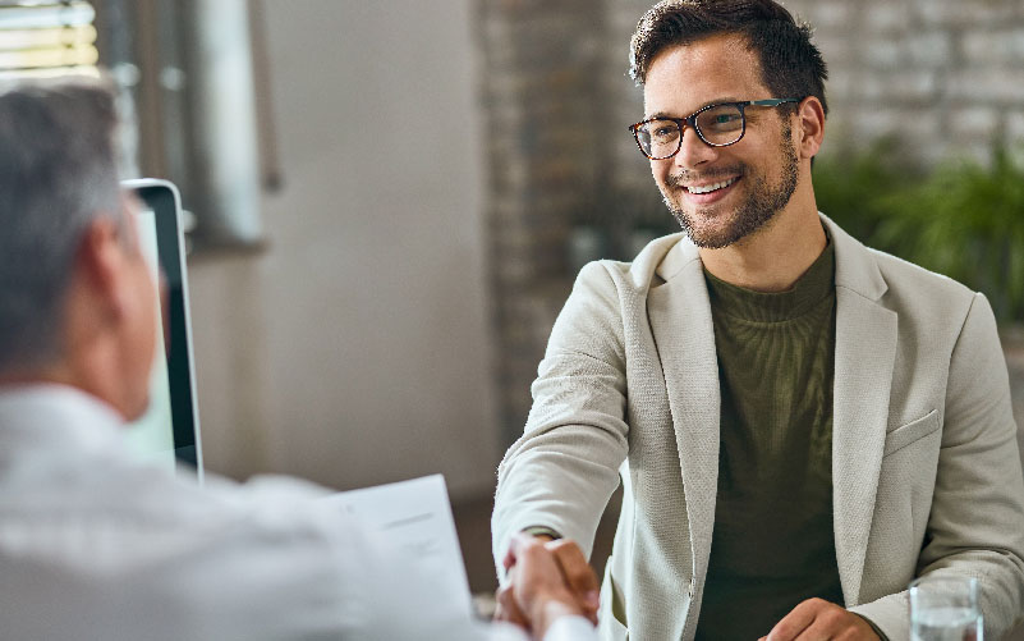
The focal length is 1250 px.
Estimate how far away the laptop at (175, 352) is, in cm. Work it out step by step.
Opposite edges: (147, 178), (167, 458)
Physical span ≈ 28.8 cm
Apparent span = √((167 − 147)² + (458 − 178)²) = 281 px
Depth = focal length × physical span ÷ apparent span = 1250 × 28.8 ÷ 281 = 128.1 cm
